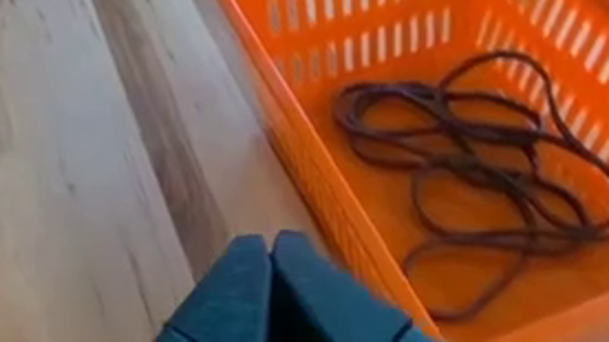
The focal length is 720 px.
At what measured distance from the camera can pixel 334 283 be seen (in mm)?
86

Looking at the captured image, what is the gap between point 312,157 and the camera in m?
0.19

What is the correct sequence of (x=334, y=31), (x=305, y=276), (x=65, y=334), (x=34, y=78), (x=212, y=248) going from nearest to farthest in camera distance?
1. (x=305, y=276)
2. (x=65, y=334)
3. (x=212, y=248)
4. (x=334, y=31)
5. (x=34, y=78)

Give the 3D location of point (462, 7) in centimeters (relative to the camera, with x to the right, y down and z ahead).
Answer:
(6.0, -6.3, 28.6)

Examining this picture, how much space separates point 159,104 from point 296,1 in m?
0.07

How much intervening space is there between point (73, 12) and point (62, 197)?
0.362ft

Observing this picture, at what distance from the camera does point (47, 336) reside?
218mm

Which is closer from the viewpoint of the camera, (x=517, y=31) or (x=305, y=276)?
(x=305, y=276)

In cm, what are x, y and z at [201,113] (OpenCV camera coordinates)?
(-4.1, -2.3, 27.9)

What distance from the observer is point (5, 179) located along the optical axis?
258 mm

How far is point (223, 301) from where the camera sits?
7.9 cm

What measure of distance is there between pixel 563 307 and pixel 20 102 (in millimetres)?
213

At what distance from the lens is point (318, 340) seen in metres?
0.07

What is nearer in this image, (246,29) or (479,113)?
(246,29)

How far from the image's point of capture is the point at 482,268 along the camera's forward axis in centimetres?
23.3

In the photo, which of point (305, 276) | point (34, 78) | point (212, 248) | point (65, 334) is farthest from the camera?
point (34, 78)

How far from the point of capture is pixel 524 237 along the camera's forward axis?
239mm

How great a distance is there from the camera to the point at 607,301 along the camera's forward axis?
16.6 centimetres

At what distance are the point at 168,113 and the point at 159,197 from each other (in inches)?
1.63

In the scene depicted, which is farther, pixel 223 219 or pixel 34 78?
pixel 34 78

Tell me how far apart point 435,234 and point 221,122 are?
0.09 meters

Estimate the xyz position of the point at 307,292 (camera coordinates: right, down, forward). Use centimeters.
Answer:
(0.0, 1.4, 8.4)

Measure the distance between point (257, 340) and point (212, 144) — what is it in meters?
0.20
